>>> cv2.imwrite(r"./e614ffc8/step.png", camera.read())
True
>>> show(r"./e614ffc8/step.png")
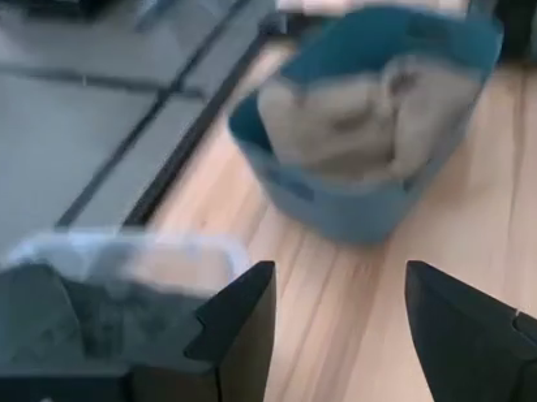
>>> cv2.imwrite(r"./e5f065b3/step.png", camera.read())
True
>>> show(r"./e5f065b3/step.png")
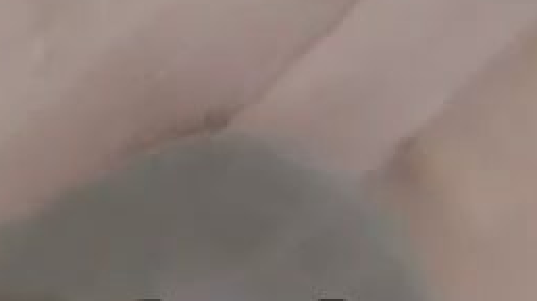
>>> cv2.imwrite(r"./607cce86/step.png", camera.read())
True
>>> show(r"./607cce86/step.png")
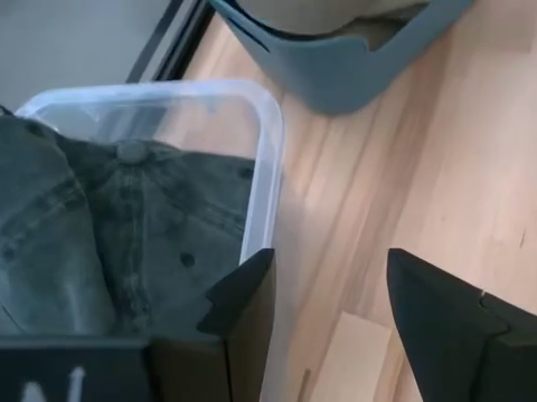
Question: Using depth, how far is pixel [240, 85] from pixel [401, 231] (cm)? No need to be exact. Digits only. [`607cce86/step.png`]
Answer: 18

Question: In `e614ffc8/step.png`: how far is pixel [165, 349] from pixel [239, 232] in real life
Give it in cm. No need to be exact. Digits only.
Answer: 41

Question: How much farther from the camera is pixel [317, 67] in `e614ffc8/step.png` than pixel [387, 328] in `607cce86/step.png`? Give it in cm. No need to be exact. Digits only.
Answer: 20

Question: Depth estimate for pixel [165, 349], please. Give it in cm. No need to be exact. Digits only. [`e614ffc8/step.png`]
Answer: 6

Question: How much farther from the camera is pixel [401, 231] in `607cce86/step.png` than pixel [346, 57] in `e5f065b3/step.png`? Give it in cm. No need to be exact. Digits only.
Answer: 5

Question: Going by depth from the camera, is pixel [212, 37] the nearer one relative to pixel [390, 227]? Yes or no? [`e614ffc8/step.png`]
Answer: No

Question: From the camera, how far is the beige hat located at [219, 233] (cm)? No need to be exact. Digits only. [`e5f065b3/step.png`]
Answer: 24

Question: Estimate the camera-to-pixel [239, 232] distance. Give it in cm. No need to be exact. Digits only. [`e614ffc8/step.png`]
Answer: 47

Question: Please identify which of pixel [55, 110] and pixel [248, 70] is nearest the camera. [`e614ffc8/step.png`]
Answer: pixel [248, 70]

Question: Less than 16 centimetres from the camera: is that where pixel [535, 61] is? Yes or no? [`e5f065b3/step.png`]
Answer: No

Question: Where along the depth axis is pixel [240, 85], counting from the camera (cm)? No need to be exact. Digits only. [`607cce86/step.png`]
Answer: 20

